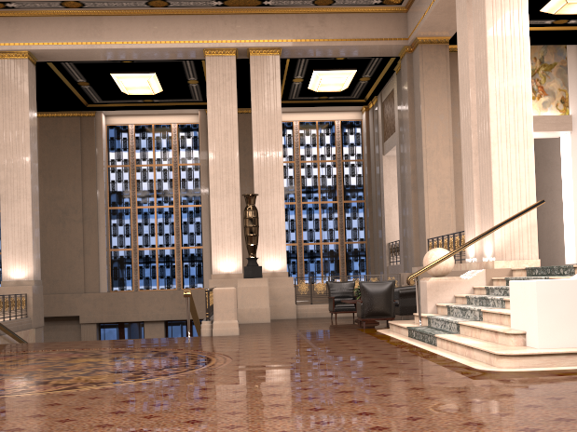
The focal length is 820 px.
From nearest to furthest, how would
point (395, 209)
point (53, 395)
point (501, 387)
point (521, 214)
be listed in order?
1. point (501, 387)
2. point (53, 395)
3. point (521, 214)
4. point (395, 209)

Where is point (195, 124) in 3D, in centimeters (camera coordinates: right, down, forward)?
(-300, -294, 2669)

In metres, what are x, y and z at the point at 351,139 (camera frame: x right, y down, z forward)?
(2.07, -2.50, 26.93)

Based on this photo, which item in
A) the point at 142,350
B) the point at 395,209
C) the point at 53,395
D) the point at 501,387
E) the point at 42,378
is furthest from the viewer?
the point at 395,209

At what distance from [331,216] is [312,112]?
345 centimetres

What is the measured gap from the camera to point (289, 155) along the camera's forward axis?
87.8 feet

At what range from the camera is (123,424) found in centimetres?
531

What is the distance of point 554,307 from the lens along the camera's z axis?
793cm

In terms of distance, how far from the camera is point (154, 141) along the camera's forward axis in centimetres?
2656

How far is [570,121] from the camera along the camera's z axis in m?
19.7

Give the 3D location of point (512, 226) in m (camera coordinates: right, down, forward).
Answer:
(3.54, 0.17, 12.92)

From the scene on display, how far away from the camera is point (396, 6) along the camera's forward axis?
64.0 feet

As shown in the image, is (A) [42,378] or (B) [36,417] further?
(A) [42,378]

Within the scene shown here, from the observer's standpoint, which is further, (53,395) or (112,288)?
(112,288)

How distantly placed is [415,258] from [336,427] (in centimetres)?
1464

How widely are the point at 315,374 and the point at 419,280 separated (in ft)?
15.8

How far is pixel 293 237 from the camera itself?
26568mm

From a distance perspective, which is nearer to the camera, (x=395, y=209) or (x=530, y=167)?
(x=530, y=167)

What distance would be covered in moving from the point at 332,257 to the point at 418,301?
47.4ft

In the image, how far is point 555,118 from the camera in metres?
19.6

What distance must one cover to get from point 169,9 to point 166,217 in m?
8.70

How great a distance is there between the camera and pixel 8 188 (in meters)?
18.9

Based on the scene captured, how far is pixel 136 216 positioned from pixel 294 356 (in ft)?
57.4
